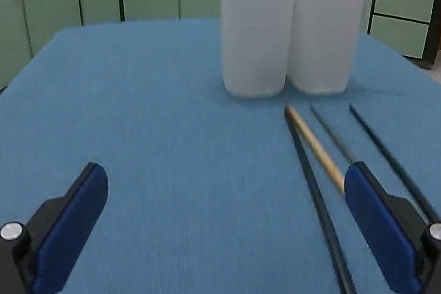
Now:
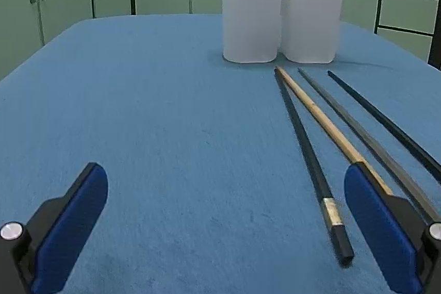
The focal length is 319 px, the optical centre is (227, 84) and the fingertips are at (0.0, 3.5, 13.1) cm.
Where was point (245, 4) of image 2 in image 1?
[254, 29]
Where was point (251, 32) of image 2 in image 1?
[256, 61]
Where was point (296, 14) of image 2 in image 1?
[306, 38]
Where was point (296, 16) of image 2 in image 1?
[306, 41]
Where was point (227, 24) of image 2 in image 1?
[229, 51]
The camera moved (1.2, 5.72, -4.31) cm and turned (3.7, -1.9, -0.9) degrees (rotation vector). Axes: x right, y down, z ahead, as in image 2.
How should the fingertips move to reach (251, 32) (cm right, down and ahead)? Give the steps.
In image 1: (256, 61)
Lens distortion: small
Without the rotation = (256, 61) rotated by (-3.7, 1.9, 0.9) degrees = (267, 82)
Disparity in y = 82 - 32 = 50 px
Pixels from centre = 82 - 84 = -2 px
Depth = (focal length · move down - pixels from centre · move ahead) / disparity = (319 · 5.72 - (-2) · (-4.31)) / 50 = (1824.68 - 8.62) / 50 = 1816.06 / 50 = 36.3 cm
Right of the camera = (x - centre x) · depth / focal length = (251 - 227) · 36.3 / 319 = 2.7 cm
Down from the camera = (y - centre y) · depth / focal length = (32 - 84) · 36.3 / 319 = -5.9 cm
Offset = (right, down, depth) - fingertips = (2.7, -5.9, 36.3) - (0.0, 3.5, 13.1) = (2.7, -9.4, 23.2) cm
If I closed now, would that point be between the fingertips? no
